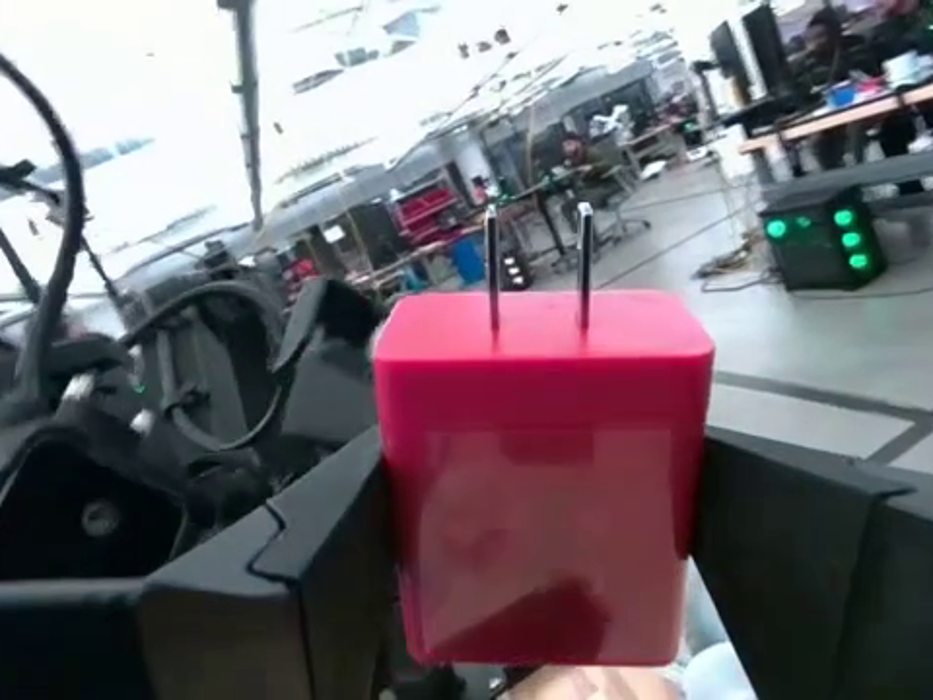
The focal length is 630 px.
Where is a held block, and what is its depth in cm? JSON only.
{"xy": [541, 448], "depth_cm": 8.8}
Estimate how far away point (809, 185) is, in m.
3.43
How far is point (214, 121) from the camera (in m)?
4.39
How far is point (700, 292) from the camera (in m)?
4.31
